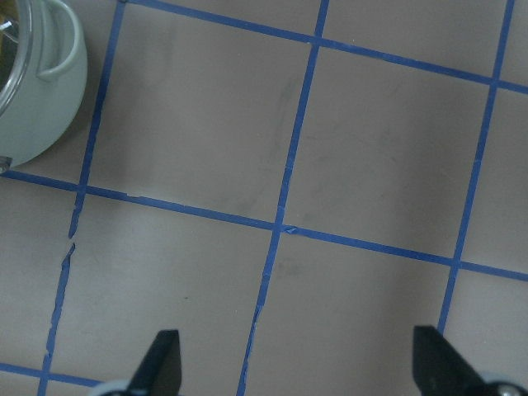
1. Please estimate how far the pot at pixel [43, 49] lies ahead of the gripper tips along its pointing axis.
197 mm
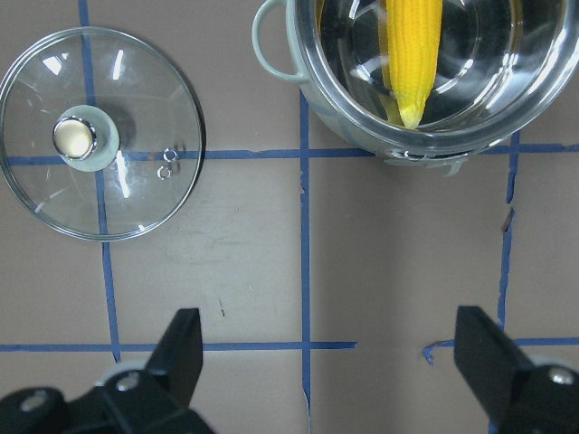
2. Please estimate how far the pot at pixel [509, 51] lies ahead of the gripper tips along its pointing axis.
260 mm
